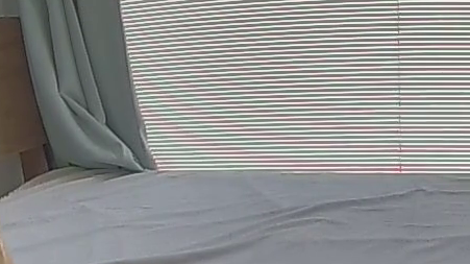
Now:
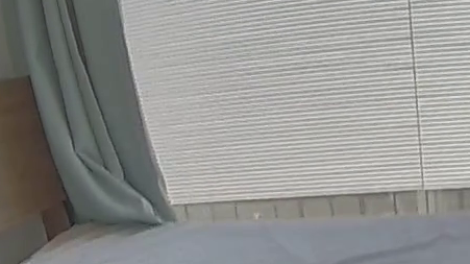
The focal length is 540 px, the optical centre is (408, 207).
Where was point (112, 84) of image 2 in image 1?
[101, 28]
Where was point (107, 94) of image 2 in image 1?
[96, 38]
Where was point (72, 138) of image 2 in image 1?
[57, 79]
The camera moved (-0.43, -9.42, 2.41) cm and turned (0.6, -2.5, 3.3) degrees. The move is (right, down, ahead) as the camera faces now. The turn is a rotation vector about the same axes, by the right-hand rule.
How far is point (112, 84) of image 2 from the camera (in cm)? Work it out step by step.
Same point in image 1: (101, 28)
Lens distortion: too large to triangulate
Depth ~ 135.6 cm
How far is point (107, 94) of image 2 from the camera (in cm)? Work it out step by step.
Same point in image 1: (96, 38)
Lens distortion: too large to triangulate
Depth ~ 136.2 cm
